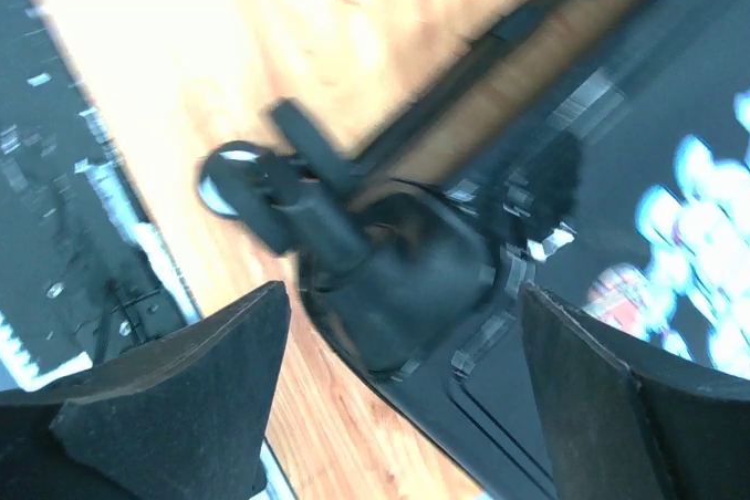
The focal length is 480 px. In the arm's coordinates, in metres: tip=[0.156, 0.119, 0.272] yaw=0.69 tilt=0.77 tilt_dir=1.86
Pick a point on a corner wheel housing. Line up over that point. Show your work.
Corner wheel housing: pixel (408, 268)
Where the gripper would land: (352, 258)
Offset right in the picture ~ 0.022 m
Offset up in the picture ~ -0.005 m
Picture right, in the arm's axes = (cos(yaw), sin(yaw)) = (cos(0.69), sin(0.69)) = (0.771, 0.637)
Picture up, in the arm's axes = (-sin(yaw), cos(yaw)) = (-0.637, 0.771)
Move = offset right * picture right + offset up * picture up = 0.022 * (0.771, 0.637) + (-0.005) * (-0.637, 0.771) = (0.020, 0.010) m
Goal = tip + move = (0.156, 0.119) + (0.020, 0.010) = (0.176, 0.129) m
Length of the move = sqrt(0.020**2 + 0.010**2) = 0.022 m
Already lined up (within 0.02 m)? 0.022 >= 0.02, so no
